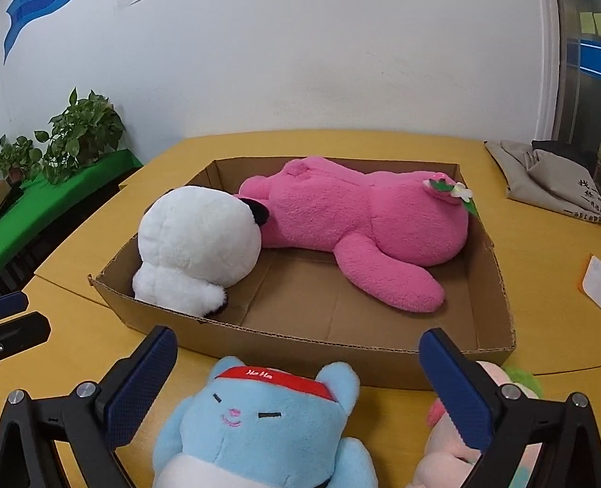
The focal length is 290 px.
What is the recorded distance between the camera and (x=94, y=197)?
101.8 centimetres

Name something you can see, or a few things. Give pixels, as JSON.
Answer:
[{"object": "green-covered ledge", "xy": [31, 218]}]

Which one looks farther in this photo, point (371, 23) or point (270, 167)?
point (371, 23)

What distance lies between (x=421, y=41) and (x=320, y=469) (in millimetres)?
947

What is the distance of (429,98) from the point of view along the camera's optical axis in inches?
29.27

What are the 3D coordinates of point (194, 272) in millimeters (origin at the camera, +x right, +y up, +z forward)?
(-116, -32, 300)

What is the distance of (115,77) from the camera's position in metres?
0.91

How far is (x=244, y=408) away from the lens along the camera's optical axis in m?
0.16

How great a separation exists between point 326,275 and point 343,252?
1.74 inches

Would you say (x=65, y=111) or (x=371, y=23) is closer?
(x=371, y=23)

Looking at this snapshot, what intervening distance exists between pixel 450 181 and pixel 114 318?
46.0 centimetres

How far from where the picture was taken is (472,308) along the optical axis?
29.2cm

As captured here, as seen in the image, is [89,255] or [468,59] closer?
[89,255]

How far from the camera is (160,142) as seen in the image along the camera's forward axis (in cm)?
108.6

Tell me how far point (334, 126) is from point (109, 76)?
3.344 ft

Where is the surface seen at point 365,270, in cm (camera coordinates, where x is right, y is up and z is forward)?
(7.3, -3.0, 31.8)

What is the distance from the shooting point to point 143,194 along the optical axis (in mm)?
661

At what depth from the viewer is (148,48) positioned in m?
0.81
